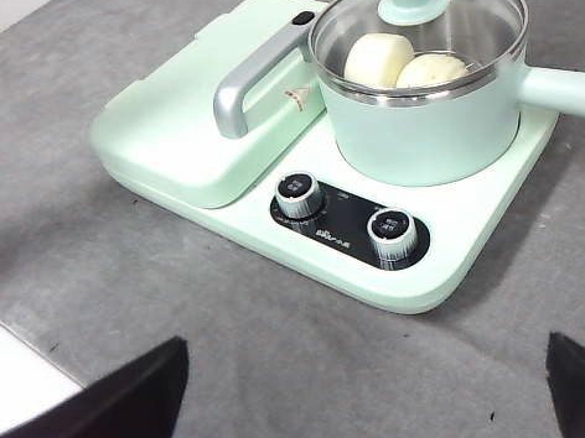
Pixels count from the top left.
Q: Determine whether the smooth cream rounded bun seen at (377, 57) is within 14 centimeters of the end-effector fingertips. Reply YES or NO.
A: NO
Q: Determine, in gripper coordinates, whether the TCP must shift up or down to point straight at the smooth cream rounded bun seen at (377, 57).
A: up
